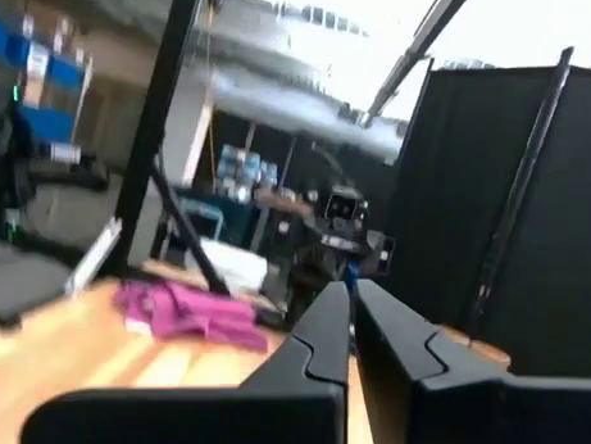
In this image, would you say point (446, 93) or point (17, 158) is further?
point (446, 93)

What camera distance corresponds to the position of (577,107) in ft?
4.136

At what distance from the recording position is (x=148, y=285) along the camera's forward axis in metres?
0.750

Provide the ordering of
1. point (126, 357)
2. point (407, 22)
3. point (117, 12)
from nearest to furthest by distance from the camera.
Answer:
point (126, 357) → point (407, 22) → point (117, 12)

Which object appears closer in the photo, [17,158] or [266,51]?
[17,158]

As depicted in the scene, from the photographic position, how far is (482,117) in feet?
4.776

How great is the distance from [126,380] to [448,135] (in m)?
1.421

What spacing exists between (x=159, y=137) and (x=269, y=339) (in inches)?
16.07

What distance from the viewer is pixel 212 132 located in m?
4.911

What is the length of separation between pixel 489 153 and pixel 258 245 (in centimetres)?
190.2

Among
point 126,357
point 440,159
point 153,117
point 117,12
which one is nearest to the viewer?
point 126,357

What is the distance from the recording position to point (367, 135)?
465.9cm

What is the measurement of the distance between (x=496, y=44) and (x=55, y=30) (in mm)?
3853

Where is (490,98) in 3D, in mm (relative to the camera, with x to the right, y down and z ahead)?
(687, -436, 1442)

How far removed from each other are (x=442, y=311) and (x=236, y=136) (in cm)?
385.0

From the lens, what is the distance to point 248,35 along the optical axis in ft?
14.731

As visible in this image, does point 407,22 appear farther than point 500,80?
Yes

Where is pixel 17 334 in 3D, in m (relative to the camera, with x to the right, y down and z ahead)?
(-0.331, 0.134, 0.493)

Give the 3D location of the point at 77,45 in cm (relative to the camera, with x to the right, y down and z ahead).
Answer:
(-217.7, -176.1, 416.3)

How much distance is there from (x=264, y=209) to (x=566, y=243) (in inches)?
78.93

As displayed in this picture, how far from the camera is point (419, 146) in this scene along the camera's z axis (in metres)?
1.640

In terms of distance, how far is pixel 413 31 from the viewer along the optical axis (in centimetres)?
336.4

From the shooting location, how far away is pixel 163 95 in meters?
0.737
